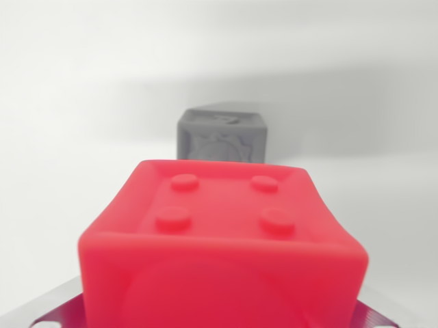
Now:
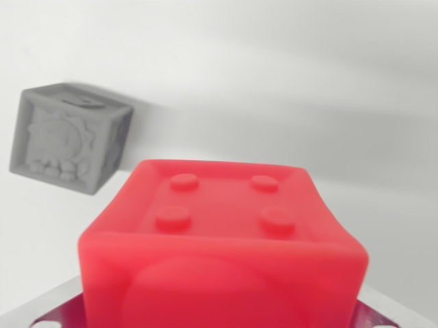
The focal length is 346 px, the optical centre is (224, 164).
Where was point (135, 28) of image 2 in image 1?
[248, 35]
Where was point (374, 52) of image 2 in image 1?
out of view
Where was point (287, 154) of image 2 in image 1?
[427, 119]
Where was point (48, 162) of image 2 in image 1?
hidden
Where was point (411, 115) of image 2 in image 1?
out of view
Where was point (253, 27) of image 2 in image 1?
out of view
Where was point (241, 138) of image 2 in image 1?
[375, 115]
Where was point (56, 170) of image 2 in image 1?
hidden
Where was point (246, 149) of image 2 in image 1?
[382, 125]
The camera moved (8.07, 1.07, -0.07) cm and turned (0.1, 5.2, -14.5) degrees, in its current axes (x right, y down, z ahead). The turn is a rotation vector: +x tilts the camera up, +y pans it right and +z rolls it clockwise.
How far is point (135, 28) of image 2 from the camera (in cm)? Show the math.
Match in image 1: (248, 35)
Lens distortion: small
Without the rotation = (248, 35) rotated by (-0.1, -5.2, 14.5) degrees = (248, 43)
Shift in x = 248 - 135 = 113 px
Pixels from centre = 248 - 224 = 24 px
Depth = (focal length * move right - pixels from centre * move ahead) / shift = (346 * 8.07 - 24 * (-0.07)) / 113 = (2792.22 - (-1.68)) / 113 = 2793.9 / 113 = 24.7 cm
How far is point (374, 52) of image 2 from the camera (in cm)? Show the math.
Match in image 1: out of view, so can't triangulate
Depth ≈ 25.1 cm
